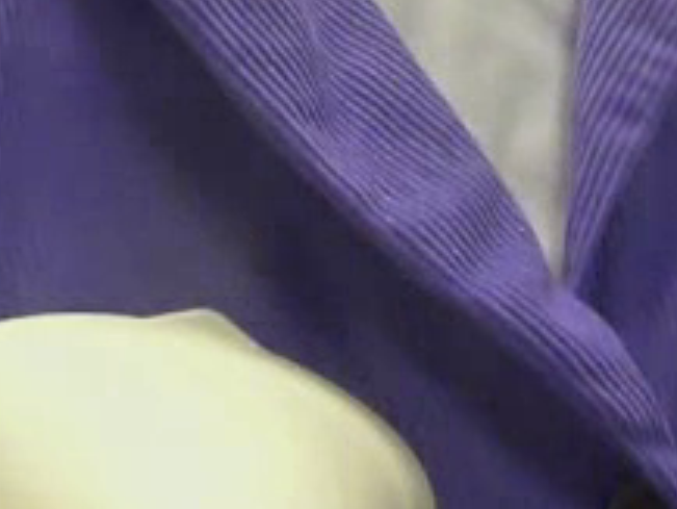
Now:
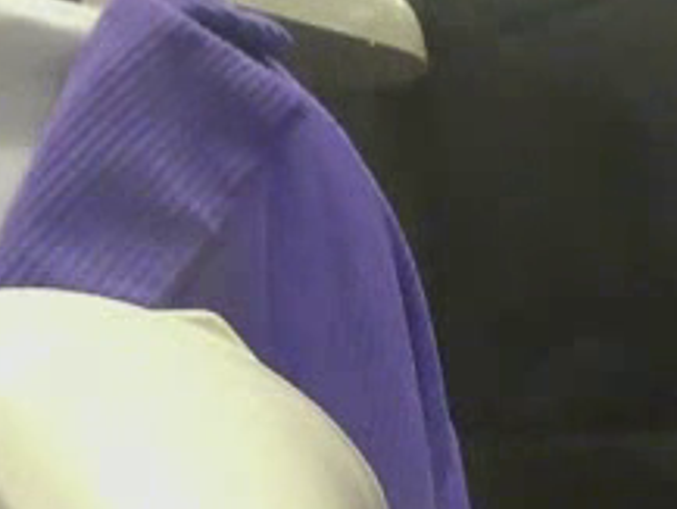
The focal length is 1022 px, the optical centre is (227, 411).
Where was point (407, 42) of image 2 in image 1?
out of view
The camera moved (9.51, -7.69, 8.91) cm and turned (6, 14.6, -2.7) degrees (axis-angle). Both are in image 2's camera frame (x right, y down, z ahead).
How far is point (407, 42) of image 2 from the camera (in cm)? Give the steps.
Same point in image 1: out of view, so can't triangulate
Depth by eye ≈ 34.5 cm
